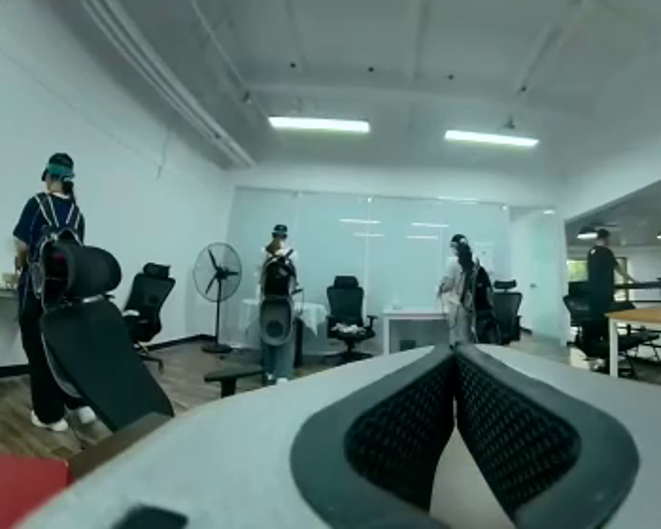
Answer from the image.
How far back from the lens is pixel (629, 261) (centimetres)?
467.9 cm
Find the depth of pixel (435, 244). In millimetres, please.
4001 mm
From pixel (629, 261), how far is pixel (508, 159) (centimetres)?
504.0 cm
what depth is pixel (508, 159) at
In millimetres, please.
3841 mm
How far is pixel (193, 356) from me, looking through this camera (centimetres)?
370.7 cm
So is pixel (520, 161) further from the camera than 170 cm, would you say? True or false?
true
